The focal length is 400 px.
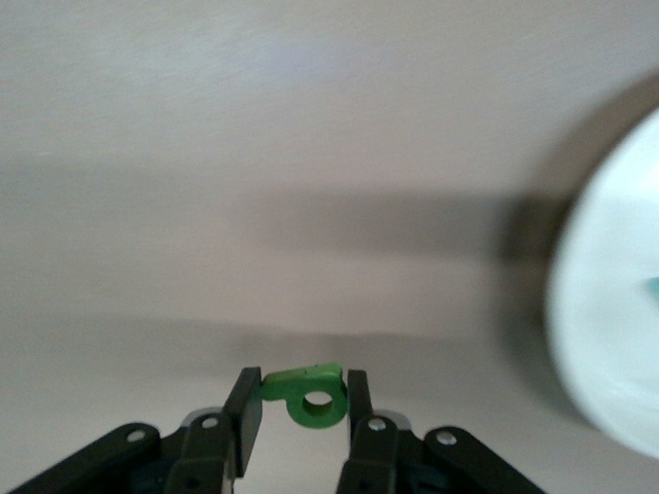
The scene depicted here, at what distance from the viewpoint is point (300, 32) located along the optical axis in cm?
17.1

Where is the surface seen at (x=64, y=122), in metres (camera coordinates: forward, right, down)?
(0.183, -0.124, -0.058)

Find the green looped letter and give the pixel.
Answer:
(310,397)

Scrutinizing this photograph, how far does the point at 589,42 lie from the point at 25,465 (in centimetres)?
37.2

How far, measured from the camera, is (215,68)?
176 millimetres

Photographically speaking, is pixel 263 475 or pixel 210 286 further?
pixel 263 475

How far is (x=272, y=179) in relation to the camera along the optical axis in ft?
0.619

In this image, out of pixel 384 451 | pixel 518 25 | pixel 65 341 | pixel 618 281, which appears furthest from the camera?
pixel 65 341

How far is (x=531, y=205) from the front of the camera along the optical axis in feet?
0.617

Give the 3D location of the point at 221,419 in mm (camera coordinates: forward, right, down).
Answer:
(119, -33, 51)

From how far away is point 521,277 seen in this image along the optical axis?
0.198 m

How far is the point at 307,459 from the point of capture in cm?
23.1

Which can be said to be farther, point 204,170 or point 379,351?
point 379,351

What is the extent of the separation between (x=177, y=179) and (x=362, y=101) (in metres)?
0.094

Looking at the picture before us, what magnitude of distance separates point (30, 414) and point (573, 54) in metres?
0.335

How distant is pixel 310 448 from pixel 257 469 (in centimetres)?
3.5

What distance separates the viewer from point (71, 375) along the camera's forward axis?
0.719 feet

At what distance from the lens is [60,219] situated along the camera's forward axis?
196 mm
